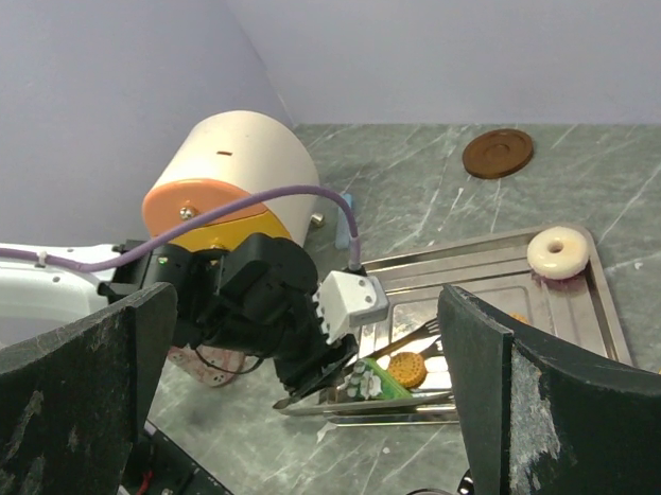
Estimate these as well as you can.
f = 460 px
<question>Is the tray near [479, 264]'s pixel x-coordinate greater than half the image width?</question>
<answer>yes</answer>
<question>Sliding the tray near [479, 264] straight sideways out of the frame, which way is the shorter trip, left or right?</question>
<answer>right</answer>
